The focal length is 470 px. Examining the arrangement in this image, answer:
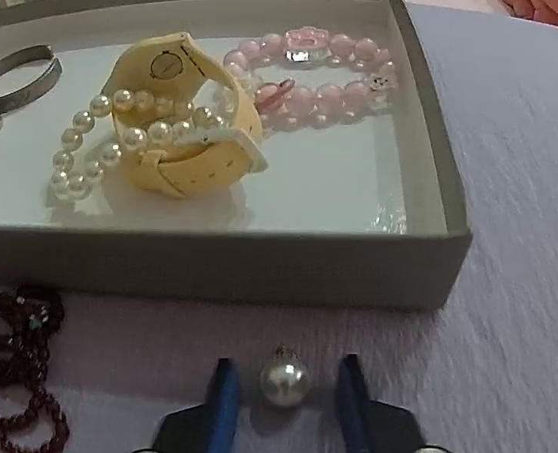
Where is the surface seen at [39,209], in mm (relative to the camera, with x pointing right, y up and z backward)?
(-99, 8, -179)

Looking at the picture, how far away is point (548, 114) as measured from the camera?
21.5 centimetres

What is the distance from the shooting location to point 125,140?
161 mm

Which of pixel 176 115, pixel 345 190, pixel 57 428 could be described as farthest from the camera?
pixel 176 115

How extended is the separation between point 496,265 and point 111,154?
0.141 meters

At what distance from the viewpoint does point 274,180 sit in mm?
182

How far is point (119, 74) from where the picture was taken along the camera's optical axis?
0.187 metres

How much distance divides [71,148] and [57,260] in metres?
0.069

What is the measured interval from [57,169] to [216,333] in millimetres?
102

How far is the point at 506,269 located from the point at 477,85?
0.410 feet

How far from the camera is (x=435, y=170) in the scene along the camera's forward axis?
0.502 ft

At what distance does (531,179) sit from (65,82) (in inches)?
9.78

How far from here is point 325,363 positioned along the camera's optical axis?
0.433ft

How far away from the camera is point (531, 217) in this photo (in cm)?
16.7

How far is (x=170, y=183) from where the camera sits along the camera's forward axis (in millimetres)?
164

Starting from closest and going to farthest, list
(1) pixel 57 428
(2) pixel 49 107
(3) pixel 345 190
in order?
(1) pixel 57 428 → (3) pixel 345 190 → (2) pixel 49 107

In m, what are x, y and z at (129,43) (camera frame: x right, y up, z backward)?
(-0.094, 0.115, -0.272)

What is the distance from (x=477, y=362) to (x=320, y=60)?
0.171m

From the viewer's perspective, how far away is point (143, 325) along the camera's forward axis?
142 millimetres

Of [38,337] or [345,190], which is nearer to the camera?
[38,337]

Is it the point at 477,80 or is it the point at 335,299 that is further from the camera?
the point at 477,80

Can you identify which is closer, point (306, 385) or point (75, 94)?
point (306, 385)

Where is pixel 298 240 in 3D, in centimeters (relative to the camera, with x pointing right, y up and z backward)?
(0.5, -0.3, -11.7)
